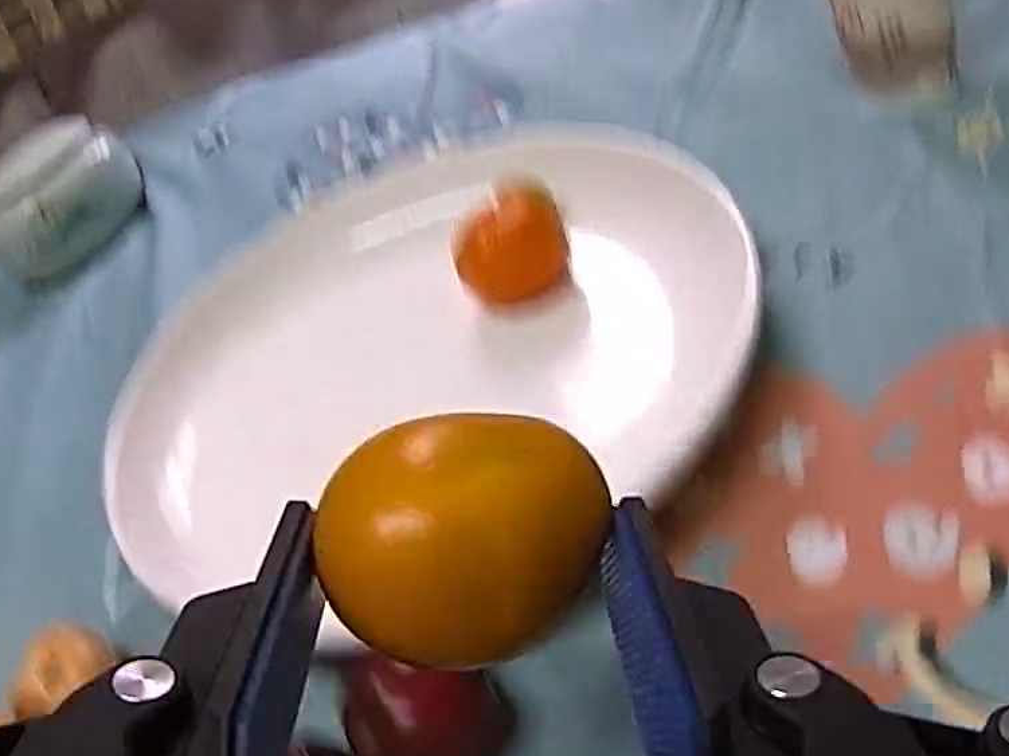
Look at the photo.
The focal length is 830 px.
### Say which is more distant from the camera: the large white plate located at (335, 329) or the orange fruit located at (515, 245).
large white plate

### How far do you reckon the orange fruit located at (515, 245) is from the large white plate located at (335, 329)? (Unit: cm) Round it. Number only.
10

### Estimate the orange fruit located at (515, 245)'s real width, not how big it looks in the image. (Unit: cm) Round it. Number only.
5

